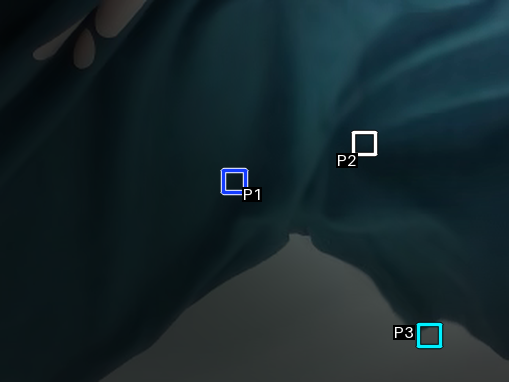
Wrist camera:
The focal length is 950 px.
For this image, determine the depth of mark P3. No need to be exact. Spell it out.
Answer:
five hundred thirty-three millimetres
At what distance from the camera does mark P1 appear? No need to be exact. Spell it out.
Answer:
three hundred ninety-seven millimetres
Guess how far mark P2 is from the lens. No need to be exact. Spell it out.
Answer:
three hundred eighty-six millimetres
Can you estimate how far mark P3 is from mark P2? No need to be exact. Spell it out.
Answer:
one hundred eighty-six millimetres
